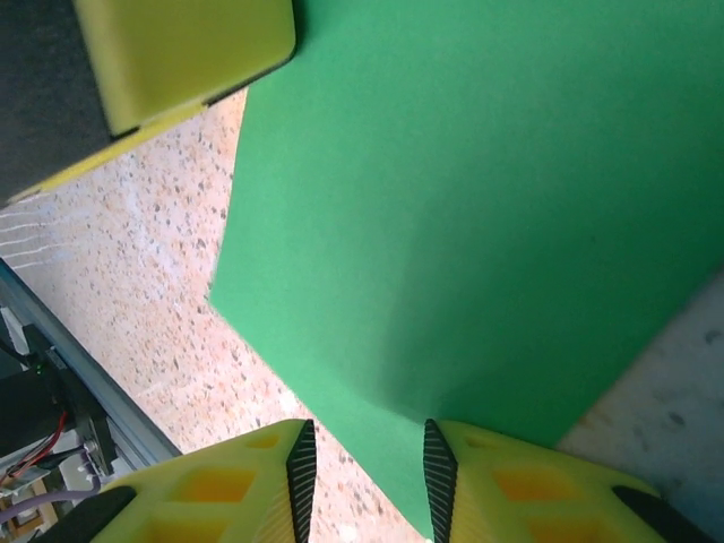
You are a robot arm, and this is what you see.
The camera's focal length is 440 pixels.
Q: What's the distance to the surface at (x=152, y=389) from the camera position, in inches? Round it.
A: The camera is 9 in from the surface at (x=152, y=389).
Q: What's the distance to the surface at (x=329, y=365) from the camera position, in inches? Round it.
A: The camera is 5 in from the surface at (x=329, y=365).
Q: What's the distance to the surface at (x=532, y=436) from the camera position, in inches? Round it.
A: The camera is 3 in from the surface at (x=532, y=436).
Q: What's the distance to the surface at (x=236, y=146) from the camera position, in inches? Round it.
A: The camera is 4 in from the surface at (x=236, y=146).
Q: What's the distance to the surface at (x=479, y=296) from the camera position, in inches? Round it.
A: The camera is 3 in from the surface at (x=479, y=296).
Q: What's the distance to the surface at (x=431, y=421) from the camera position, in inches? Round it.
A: The camera is 3 in from the surface at (x=431, y=421).
